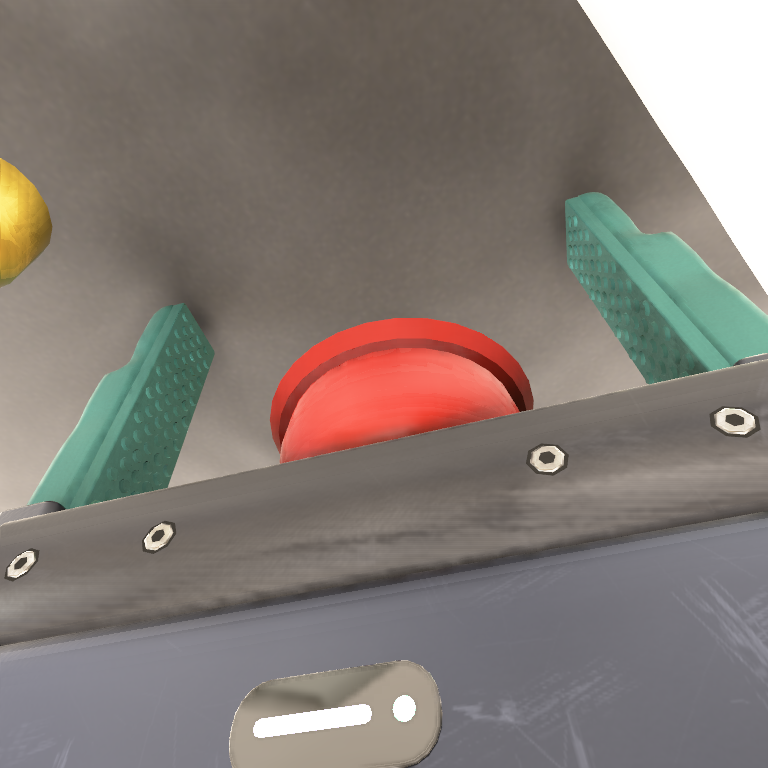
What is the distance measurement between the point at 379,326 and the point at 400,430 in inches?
0.78

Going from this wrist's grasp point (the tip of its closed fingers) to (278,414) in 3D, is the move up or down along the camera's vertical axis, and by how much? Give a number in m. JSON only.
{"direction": "down", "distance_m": 0.036}

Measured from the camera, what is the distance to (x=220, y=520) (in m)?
0.066

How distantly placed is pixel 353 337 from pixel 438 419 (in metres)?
0.021

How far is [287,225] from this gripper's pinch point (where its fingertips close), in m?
0.030

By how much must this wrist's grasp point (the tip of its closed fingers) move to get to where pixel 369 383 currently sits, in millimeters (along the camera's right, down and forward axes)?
(1, 30, -72)

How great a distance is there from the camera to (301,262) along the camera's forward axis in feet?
0.505

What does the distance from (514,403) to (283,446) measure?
4.0 cm

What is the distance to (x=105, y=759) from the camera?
47 millimetres

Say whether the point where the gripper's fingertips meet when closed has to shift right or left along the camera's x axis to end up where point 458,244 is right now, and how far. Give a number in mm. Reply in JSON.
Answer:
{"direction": "right", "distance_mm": 25}

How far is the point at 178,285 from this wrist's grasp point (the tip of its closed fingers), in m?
0.061

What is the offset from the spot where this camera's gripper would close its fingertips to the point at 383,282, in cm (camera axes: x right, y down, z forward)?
(0.3, -0.2, 1.0)

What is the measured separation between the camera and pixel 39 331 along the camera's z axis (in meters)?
0.166

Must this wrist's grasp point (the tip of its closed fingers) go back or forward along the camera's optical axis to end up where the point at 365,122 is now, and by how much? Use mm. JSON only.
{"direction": "back", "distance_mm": 22}

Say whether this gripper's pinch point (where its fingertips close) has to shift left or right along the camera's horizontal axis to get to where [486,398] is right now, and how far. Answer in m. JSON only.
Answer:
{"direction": "right", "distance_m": 0.019}

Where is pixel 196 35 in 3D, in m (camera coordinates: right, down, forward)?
(-0.041, -0.075, 0.110)

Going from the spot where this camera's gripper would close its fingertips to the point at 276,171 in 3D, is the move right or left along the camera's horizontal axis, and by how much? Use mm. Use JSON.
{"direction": "left", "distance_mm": 26}

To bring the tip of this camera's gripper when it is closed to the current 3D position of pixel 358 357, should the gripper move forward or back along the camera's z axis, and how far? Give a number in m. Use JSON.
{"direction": "back", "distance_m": 0.064}

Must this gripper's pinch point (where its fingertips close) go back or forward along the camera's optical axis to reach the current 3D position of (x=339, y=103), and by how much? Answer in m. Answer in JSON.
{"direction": "back", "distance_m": 0.027}

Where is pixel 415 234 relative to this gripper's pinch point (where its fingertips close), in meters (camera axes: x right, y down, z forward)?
(0.012, -0.014, 0.000)
